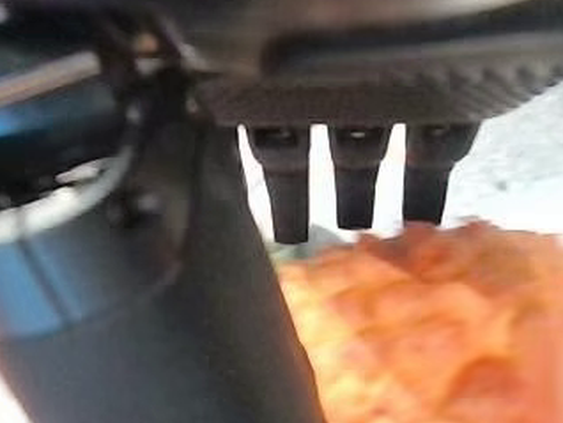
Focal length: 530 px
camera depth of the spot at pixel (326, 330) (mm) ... 117
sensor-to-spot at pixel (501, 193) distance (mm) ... 212
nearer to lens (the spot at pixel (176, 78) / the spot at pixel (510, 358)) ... spot at pixel (176, 78)
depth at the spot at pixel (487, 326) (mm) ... 107
